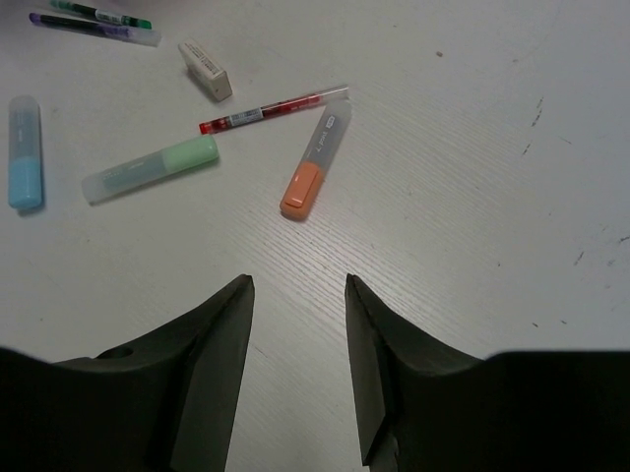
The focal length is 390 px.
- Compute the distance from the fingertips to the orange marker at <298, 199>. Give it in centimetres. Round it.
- 17 centimeters
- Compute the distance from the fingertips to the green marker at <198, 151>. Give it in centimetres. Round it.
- 22 centimeters
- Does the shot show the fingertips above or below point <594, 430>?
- above
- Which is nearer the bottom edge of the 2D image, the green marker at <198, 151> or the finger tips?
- the finger tips
